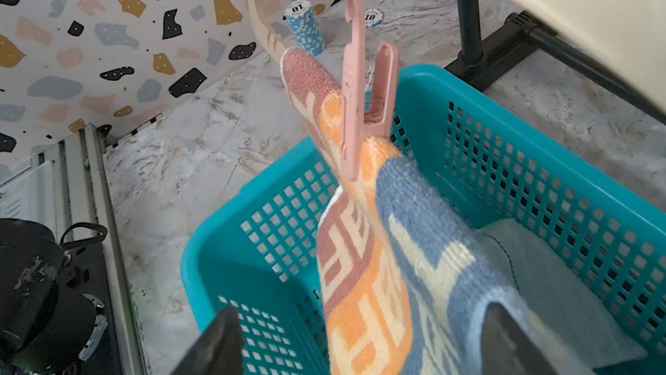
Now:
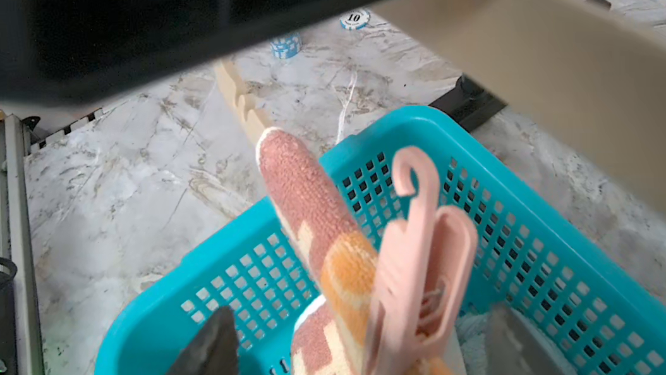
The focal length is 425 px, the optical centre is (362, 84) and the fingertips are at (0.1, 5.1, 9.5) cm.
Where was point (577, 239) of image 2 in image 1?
[565, 155]
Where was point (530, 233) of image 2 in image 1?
[524, 156]
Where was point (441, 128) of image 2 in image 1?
[440, 79]
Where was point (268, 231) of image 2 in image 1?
[304, 167]
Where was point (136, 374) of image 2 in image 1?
[213, 275]
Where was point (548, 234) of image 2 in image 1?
[538, 153]
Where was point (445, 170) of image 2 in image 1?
[449, 116]
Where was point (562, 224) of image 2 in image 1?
[551, 145]
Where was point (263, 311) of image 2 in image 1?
[305, 240]
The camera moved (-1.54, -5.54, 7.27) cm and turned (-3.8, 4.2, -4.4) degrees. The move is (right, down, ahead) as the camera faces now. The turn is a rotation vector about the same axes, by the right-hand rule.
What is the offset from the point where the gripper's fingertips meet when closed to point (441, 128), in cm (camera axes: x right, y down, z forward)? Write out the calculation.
In image 1: (440, 79)
Lens distortion: small
Corrected for the turn = (440, 79) rotated by (3.8, -4.2, 4.4) degrees = (410, 56)
Parallax in y = 56 - 128 = -72 px
Pixels from centre = 56 - 84 = -28 px
Depth = (focal length * move down - pixels from centre * move ahead) / parallax = (425 * (-5.54) - (-28) * 7.27) / (-72) = (-2354.5 - (-203.56)) / (-72) = -2150.94 / (-72) = 29.9 cm
Right of the camera ≈ 5.6 cm
Down from the camera ≈ 2.9 cm
From the fingertips = (right, down, depth) - fingertips = (5.6, 2.9, 29.9) - (0.1, 5.1, 9.5) = (5.5, -2.2, 20.4) cm
Would closing now pinch that exact spot? no
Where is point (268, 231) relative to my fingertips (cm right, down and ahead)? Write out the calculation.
In image 1: (304, 167)
Lens distortion: small
Corrected for the turn = (304, 167) rotated by (3.8, -4.2, 4.4) degrees = (268, 133)
Parallax in y = 133 - 231 = -98 px
Pixels from centre = 133 - 84 = 49 px
Depth = (focal length * move down - pixels from centre * move ahead) / parallax = (425 * (-5.54) - 49 * 7.27) / (-98) = (-2354.5 - 356.23) / (-98) = -2710.73 / (-98) = 27.7 cm
Right of the camera ≈ -6.1 cm
Down from the camera ≈ 8.9 cm
From the fingertips = (right, down, depth) - fingertips = (-6.1, 8.9, 27.7) - (0.1, 5.1, 9.5) = (-6.2, 3.8, 18.2) cm
Would closing now pinch that exact spot? no
